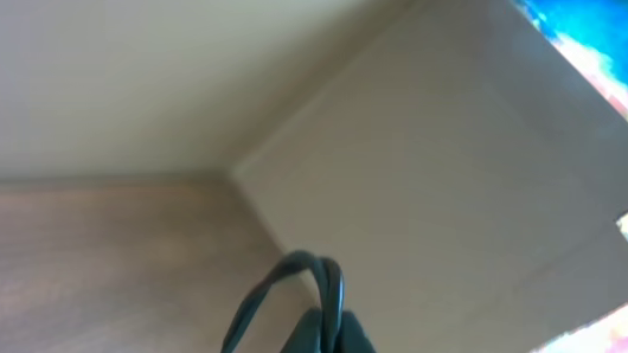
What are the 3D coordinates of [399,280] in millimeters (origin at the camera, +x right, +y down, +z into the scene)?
(207, 249, 905)

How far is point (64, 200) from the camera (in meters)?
0.643

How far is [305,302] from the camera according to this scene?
0.955 m

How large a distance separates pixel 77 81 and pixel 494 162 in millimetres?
769

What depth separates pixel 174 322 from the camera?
63.6 centimetres

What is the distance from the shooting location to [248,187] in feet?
3.525

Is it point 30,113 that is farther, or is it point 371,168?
point 371,168

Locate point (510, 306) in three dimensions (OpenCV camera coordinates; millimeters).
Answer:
(432, 285, 811)

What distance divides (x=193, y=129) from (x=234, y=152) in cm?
21.4

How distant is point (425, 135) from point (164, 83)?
0.560 m

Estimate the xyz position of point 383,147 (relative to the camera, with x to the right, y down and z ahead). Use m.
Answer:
(0.168, -0.069, 0.921)

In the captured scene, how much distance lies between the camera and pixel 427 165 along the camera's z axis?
0.879 meters

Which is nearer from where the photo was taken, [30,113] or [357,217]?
[30,113]

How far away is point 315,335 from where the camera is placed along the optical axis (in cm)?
7.6

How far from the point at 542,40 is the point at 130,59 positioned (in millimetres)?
773

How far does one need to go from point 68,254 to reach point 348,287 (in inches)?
24.02

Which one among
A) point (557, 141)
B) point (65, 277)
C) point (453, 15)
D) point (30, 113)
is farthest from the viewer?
point (453, 15)

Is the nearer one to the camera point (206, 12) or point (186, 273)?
point (206, 12)

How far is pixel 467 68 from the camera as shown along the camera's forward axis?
842 millimetres

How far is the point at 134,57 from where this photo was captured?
54.0 cm

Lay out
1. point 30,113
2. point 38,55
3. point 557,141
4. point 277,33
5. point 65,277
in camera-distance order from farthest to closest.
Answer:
point 557,141 → point 277,33 → point 65,277 → point 30,113 → point 38,55

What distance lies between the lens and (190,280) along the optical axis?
726 millimetres

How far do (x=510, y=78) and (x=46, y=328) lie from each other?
91.3cm
